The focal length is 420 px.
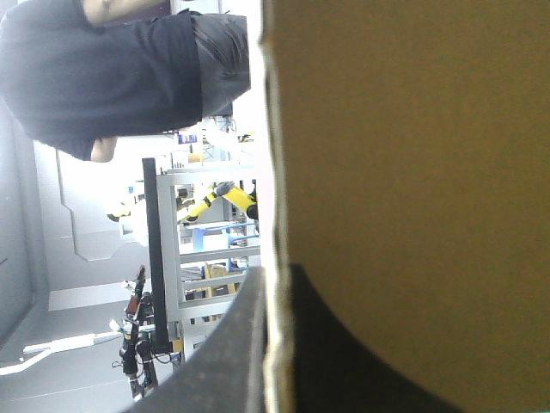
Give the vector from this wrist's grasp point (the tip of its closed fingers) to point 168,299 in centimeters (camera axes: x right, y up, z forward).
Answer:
(-77.5, -83.2, 309.3)

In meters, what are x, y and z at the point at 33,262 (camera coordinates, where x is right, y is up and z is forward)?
(-2.591, -0.846, 4.683)

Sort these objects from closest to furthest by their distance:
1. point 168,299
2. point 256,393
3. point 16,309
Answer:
point 256,393, point 168,299, point 16,309

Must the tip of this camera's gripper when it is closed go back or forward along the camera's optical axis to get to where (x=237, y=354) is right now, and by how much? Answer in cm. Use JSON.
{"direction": "back", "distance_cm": 4.5}

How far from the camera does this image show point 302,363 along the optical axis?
0.072m

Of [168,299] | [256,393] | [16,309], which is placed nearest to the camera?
[256,393]

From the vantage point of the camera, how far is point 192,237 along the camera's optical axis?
426.0cm

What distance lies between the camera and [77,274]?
4784 mm

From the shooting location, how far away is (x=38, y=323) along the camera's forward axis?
14.808 ft

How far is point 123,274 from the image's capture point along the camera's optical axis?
191.43 inches

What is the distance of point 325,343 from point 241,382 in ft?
0.061

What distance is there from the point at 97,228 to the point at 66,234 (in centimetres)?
33.0

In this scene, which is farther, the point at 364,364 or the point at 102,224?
the point at 102,224

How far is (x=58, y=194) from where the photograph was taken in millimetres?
4594

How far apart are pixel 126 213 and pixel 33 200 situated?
3.168 feet

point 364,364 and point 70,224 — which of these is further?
point 70,224

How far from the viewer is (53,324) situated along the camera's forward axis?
448.7cm

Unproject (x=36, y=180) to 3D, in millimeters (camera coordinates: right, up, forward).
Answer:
(-2482, 53, 4532)

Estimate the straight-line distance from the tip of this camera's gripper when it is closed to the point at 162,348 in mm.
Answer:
3435

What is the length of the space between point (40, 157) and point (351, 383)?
5064 millimetres

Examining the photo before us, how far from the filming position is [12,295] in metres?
4.349

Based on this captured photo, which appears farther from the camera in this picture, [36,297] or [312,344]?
[36,297]

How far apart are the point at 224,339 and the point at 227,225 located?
4286 millimetres

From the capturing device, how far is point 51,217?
4636mm

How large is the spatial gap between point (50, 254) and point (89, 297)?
0.639m

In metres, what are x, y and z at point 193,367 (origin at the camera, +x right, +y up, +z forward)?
(-0.013, -0.030, 0.071)
